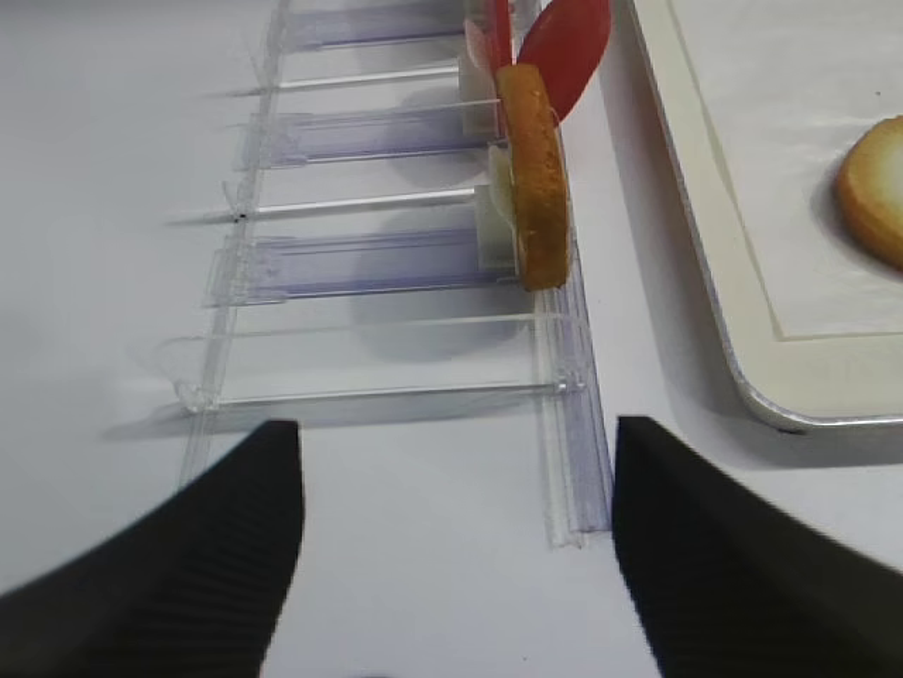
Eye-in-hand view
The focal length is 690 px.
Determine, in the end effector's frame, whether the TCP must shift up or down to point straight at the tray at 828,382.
down

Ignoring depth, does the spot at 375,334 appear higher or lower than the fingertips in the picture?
higher

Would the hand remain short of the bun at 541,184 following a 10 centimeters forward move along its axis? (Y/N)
Y

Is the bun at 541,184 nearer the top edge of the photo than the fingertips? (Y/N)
Y

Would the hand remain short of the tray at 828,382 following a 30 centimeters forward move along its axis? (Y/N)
N

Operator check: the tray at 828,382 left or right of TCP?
right

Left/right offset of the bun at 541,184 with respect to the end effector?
3.5 centimeters right

